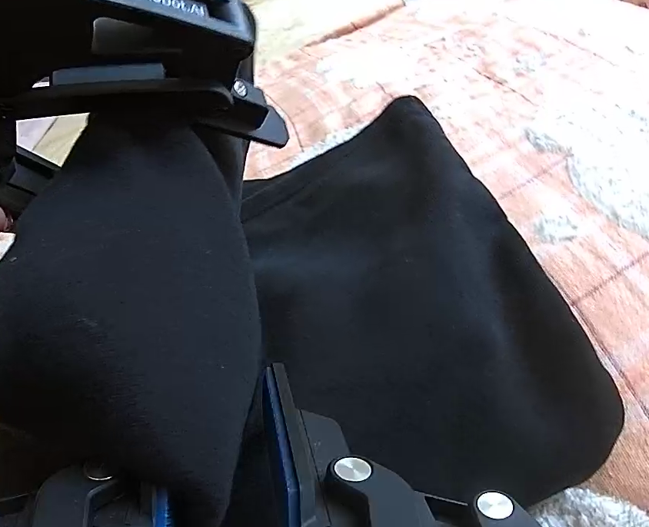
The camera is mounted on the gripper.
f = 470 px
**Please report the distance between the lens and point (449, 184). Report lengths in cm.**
The distance from the camera to point (449, 184) is 18.7 cm.

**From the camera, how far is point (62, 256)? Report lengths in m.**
From the lens, point (62, 256) is about 0.077 m away.

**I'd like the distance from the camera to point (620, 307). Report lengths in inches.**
From where the picture was taken, point (620, 307) is about 5.9 in away.

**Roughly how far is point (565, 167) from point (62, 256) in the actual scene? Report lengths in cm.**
Going straight from point (565, 167) to point (62, 256) covers 23.0 cm.

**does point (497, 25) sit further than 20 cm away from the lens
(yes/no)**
Yes

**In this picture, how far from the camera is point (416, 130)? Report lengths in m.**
Seen from the camera, point (416, 130) lies at a depth of 0.224 m.

